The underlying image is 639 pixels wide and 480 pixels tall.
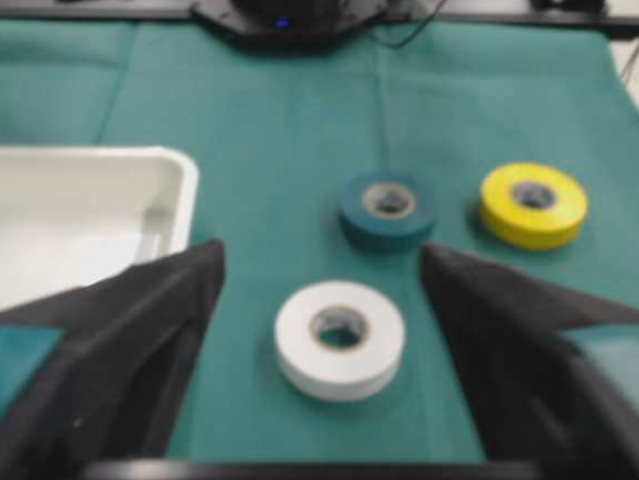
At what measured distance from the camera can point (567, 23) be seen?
74.8cm

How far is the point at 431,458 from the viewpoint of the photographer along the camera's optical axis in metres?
0.379

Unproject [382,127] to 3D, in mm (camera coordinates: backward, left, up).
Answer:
(-603, -55, 97)

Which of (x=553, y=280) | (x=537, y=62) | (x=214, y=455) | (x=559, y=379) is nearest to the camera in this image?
(x=559, y=379)

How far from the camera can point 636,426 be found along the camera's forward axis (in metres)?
0.087

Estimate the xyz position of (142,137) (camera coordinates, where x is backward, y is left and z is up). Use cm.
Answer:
(-58.1, 14.7, 8.5)

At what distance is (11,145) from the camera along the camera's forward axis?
565 millimetres

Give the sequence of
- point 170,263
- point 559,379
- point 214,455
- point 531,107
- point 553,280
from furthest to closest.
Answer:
point 531,107 > point 553,280 > point 214,455 > point 170,263 > point 559,379

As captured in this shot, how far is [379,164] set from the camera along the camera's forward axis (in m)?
0.566

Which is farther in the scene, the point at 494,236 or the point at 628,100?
the point at 628,100

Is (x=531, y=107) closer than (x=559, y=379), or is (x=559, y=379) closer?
(x=559, y=379)

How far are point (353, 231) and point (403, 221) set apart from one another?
0.118 ft

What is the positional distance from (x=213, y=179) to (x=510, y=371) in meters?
0.441

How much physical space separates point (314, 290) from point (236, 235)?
0.089 m

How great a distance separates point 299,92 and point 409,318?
275mm

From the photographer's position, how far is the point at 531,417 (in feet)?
0.402

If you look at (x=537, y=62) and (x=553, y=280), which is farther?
(x=537, y=62)

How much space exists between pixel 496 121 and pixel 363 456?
35.0cm

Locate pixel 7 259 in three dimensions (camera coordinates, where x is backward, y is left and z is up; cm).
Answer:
(-47.0, 21.1, -1.3)

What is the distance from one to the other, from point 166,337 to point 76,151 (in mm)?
387

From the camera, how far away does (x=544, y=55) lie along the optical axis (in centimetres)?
69.8

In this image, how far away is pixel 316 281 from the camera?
0.468m

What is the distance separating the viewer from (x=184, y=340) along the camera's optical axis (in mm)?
144
